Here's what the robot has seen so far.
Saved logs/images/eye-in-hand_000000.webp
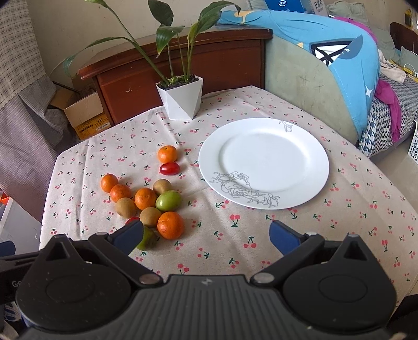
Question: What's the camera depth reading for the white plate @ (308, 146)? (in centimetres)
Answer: About 29.1 cm.

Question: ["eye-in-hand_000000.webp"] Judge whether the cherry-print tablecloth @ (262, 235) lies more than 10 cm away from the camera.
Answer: yep

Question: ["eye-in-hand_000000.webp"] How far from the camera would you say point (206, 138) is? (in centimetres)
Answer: Looks like 36.0 cm.

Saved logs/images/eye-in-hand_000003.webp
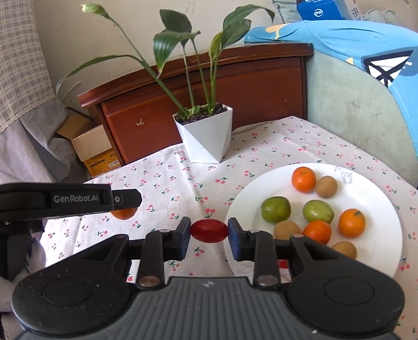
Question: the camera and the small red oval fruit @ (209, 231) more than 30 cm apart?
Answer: nope

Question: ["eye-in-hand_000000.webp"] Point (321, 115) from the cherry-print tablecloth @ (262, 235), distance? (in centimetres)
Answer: Estimated: 34.7 cm.

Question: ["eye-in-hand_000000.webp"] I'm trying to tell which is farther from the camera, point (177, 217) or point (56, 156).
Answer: Probably point (56, 156).

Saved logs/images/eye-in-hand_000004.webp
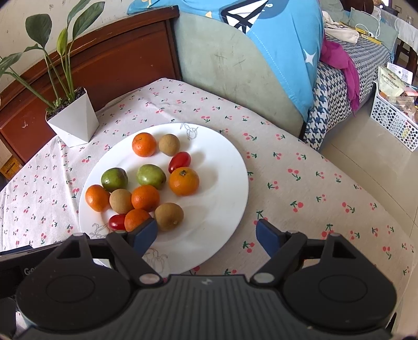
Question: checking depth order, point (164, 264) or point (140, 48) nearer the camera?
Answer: Looks like point (164, 264).

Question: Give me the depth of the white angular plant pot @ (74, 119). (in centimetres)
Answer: Approximately 26.6 cm.

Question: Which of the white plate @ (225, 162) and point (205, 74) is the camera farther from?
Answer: Point (205, 74) is farther.

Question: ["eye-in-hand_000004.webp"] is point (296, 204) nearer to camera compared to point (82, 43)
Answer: yep

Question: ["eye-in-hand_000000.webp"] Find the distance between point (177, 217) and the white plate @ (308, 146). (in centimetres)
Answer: Just about 23.7 cm.

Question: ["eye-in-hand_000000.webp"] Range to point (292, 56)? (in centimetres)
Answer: 38.8 cm or so.

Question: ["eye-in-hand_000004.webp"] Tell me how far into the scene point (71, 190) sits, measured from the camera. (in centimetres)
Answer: Somewhere near 23.6 cm.

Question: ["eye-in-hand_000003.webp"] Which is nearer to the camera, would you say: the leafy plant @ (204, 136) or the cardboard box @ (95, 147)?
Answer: I'd say the leafy plant.

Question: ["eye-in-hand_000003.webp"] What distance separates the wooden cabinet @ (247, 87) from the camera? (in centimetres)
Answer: Around 38.4 cm.

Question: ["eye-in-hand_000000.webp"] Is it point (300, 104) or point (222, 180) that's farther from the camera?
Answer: Point (300, 104) is the more distant one.

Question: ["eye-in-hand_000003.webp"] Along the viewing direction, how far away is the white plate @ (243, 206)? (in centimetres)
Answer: It's about 22.9 cm away.

